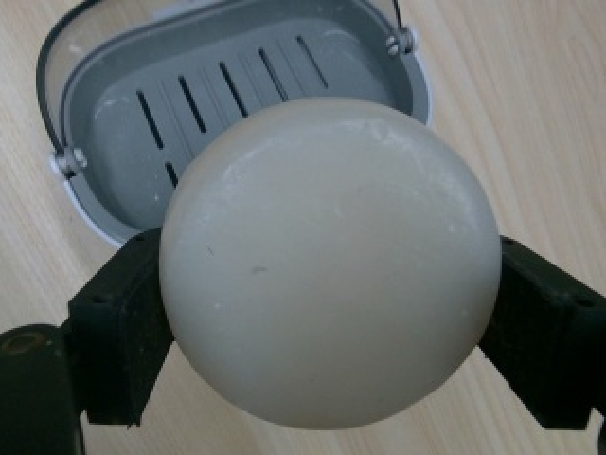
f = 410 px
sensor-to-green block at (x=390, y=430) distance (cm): Not in the image.
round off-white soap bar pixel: (x=328, y=258)
